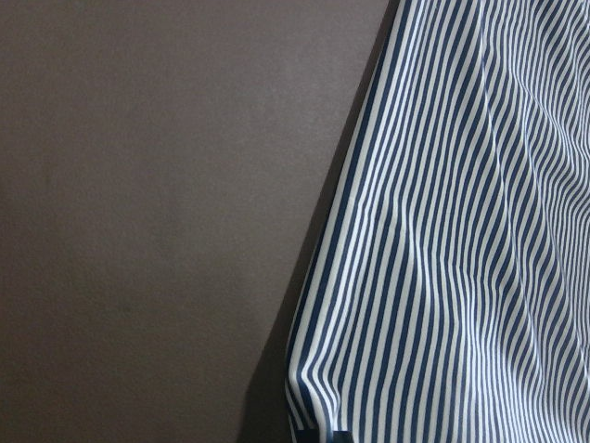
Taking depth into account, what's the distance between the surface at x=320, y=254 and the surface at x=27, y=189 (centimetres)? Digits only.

10.5

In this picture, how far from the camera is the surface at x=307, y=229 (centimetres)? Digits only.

17.8

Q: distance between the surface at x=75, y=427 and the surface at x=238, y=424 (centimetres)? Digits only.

5.4

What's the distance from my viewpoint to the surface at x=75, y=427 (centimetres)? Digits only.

12.6

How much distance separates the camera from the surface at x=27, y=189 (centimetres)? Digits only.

12.6

